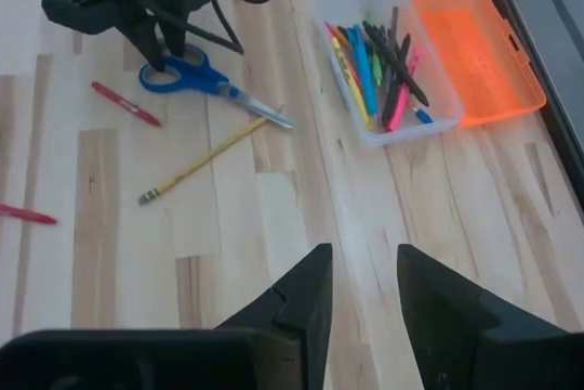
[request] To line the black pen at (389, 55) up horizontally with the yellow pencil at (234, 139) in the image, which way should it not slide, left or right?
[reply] Right.
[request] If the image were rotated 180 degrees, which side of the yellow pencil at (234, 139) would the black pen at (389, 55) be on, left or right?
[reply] Left.
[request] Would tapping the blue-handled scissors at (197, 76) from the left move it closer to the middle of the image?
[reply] Yes.
